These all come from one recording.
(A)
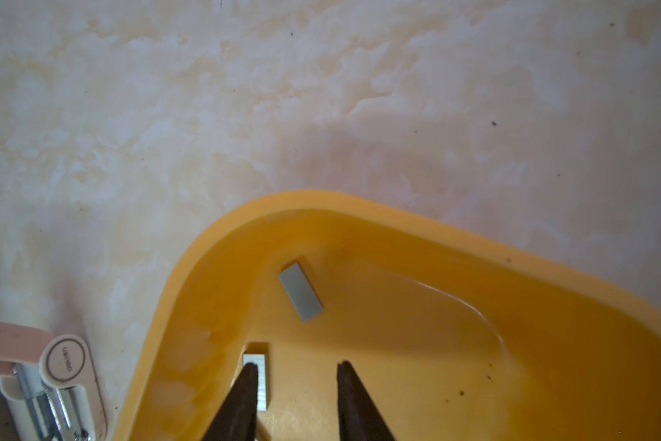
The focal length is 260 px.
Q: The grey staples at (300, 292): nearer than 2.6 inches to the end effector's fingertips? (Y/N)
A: Y.
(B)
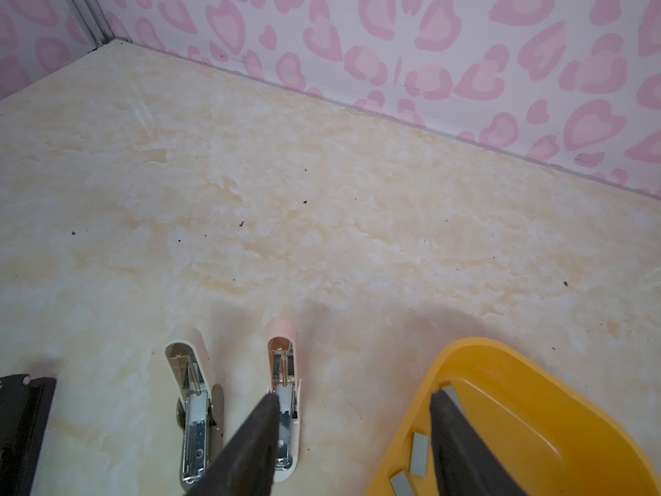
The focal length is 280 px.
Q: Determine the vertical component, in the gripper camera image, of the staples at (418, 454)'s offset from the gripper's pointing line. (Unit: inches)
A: 6.0 inches down.
